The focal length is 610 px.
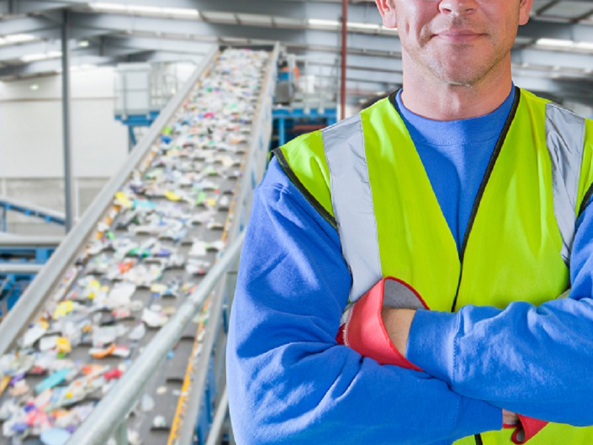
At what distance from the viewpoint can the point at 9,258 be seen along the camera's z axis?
31.1 ft

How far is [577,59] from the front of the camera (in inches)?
653

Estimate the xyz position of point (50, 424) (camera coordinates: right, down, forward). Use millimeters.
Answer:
(-1266, 1037, 3114)

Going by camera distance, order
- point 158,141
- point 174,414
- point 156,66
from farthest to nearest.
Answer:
point 156,66
point 158,141
point 174,414

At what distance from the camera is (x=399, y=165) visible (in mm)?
1215

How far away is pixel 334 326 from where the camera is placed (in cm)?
114

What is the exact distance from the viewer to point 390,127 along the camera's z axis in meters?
1.29

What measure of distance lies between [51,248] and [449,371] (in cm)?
734

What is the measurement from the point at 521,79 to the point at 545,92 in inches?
62.1

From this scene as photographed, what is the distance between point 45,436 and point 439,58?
9.00 ft

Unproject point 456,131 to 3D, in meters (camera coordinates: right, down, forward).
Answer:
(0.33, -0.19, 1.29)

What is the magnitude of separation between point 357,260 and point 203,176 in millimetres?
4706

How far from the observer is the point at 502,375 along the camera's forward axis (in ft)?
3.34

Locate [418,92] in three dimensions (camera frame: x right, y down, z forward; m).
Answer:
(0.26, -0.28, 1.32)

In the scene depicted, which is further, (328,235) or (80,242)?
(80,242)

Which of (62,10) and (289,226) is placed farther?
(62,10)

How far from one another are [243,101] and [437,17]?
6836mm

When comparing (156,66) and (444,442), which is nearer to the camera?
(444,442)

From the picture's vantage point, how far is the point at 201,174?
5751 mm

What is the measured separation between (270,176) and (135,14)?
693 inches

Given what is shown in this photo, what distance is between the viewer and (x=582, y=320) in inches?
41.3

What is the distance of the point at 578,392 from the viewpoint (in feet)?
3.33

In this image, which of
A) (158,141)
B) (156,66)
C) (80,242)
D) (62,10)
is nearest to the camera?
(80,242)
